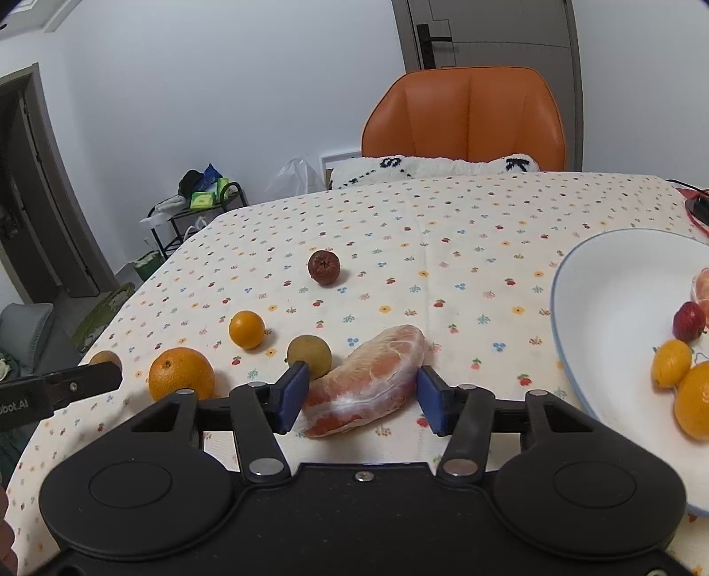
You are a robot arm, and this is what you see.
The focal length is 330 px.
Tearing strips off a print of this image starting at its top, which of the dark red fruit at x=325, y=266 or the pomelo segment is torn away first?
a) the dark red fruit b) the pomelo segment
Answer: a) the dark red fruit
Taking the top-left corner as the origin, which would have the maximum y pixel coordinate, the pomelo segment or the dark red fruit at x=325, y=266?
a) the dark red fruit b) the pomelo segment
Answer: b) the pomelo segment
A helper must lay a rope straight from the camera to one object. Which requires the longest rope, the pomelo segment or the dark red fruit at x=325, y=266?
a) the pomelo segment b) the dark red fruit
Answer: b) the dark red fruit
